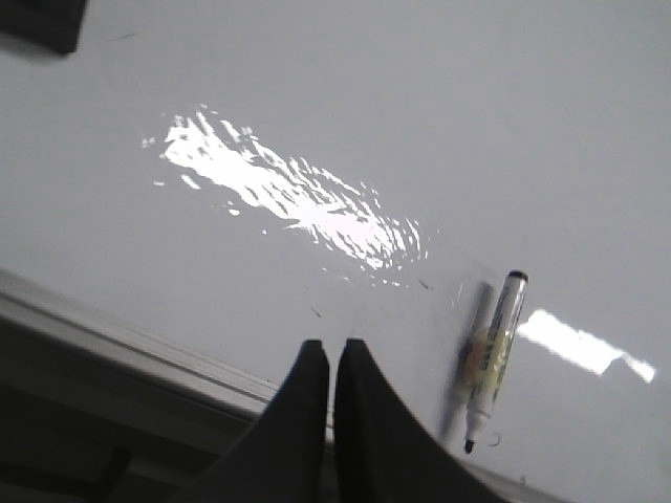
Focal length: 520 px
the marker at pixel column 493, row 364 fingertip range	258 millimeters
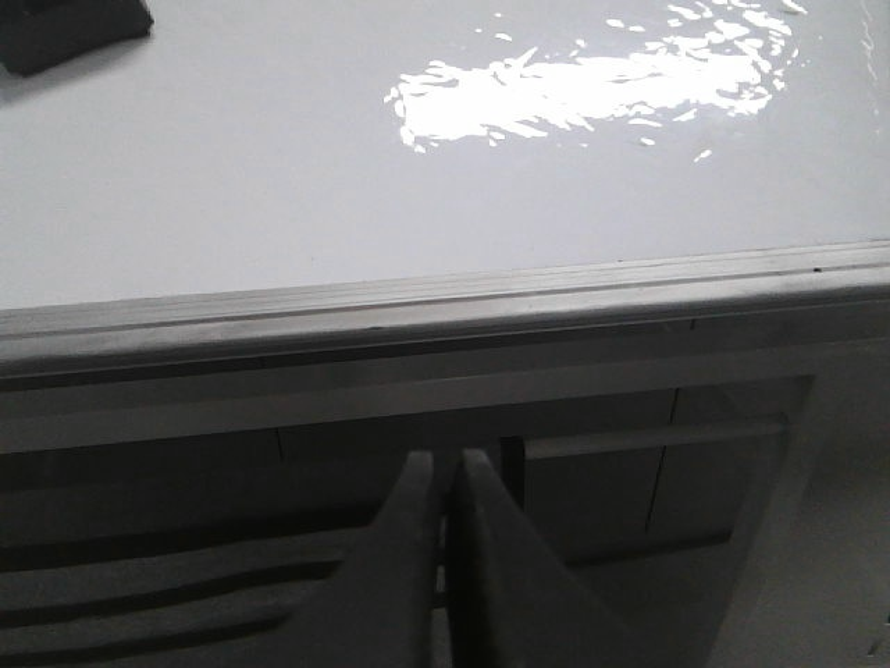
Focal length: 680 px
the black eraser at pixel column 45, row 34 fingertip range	222 millimeters
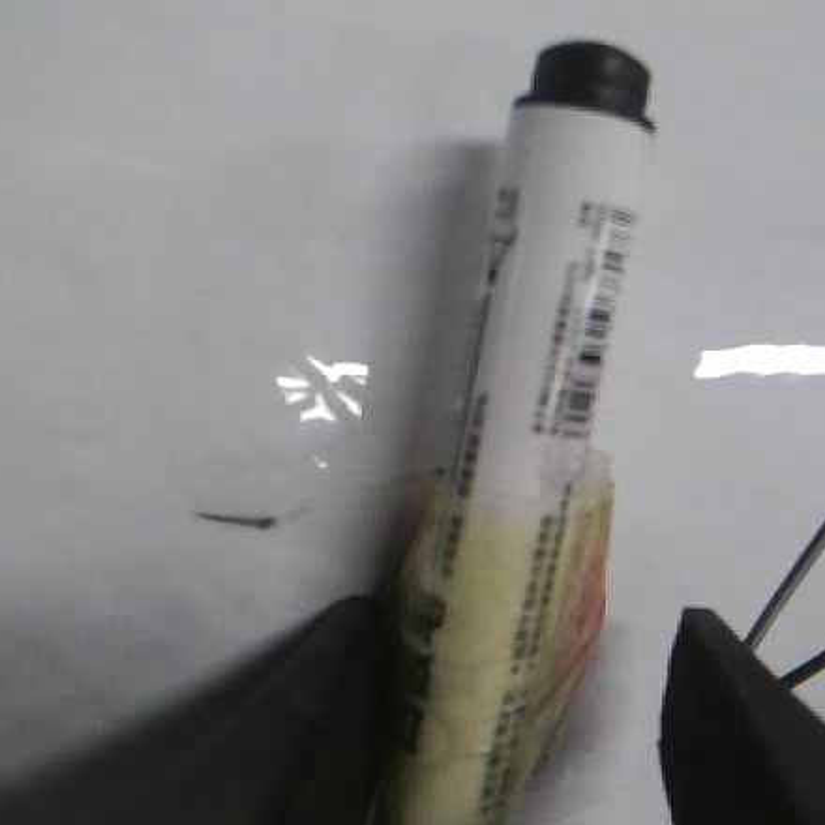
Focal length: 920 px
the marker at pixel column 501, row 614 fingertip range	22 millimeters
